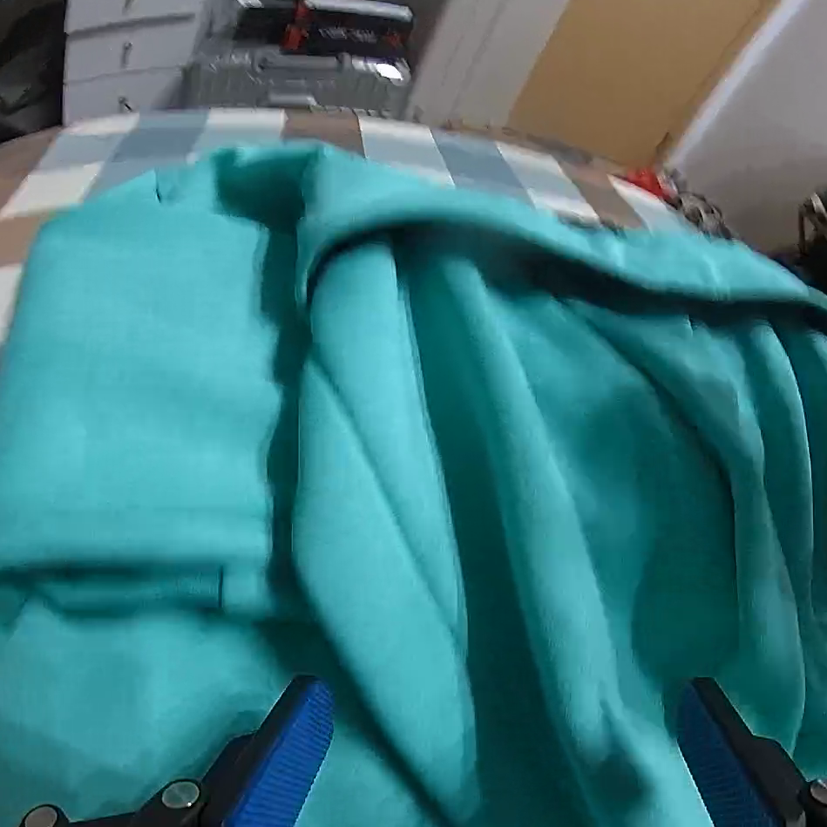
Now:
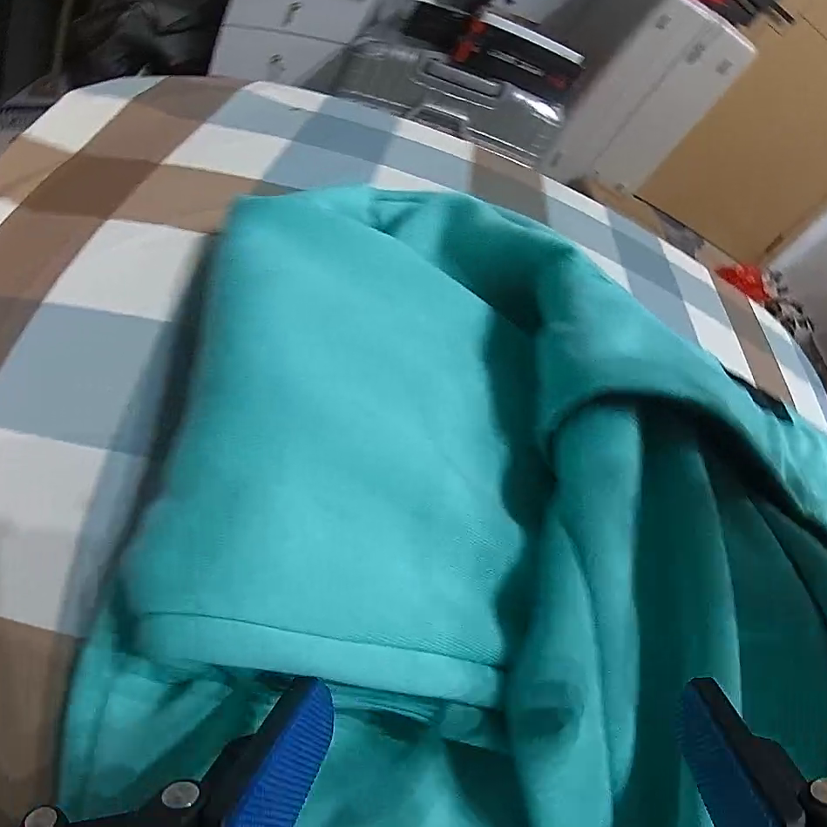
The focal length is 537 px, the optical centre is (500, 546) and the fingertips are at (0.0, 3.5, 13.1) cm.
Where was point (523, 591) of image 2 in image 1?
[288, 443]
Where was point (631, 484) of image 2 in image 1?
[389, 311]
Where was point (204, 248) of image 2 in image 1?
[24, 270]
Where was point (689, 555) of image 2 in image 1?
[472, 362]
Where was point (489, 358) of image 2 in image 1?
[257, 269]
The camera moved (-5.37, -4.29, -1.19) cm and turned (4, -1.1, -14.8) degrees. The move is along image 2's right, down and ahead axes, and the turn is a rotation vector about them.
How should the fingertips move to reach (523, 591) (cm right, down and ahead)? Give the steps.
In image 1: (288, 443)
Lens distortion: small
Corrected for the turn = (288, 443) rotated by (-4, 1.1, 14.8) degrees = (330, 433)
Disparity in x = 330 - 523 = -193 px
Pixels from centre = 330 - 500 = -170 px
Depth = (focal length × move right - pixels from centre × move ahead) / disparity = (537 × (-5.37) - (-170) × (-1.19)) / (-193) = (-2883.69 - 202.3) / (-193) = -3085.99 / (-193) = 16.0 cm
Right of the camera = (x - centre x) × depth / focal length = (523 - 500) × 16.0 / 537 = 0.7 cm
Down from the camera = (y - centre y) × depth / focal length = (591 - 546) × 16.0 / 537 = 1.3 cm
From the fingertips = (right, down, depth) - fingertips = (0.7, 1.3, 16.0) - (0.0, 3.5, 13.1) = (0.7, -2.2, 2.9) cm
Is that point where the fingertips would close? no
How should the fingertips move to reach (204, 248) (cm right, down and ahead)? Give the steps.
In image 1: (24, 270)
Lens distortion: too large to triangulate
Depth ≈ 18.4 cm
Right of the camera ≈ -13.2 cm
Down from the camera ≈ -13.3 cm
From the fingertips = (right, down, depth) - fingertips = (-13.2, -13.3, 18.4) - (0.0, 3.5, 13.1) = (-13.2, -16.8, 5.3) cm
Is that point where the fingertips would close? no
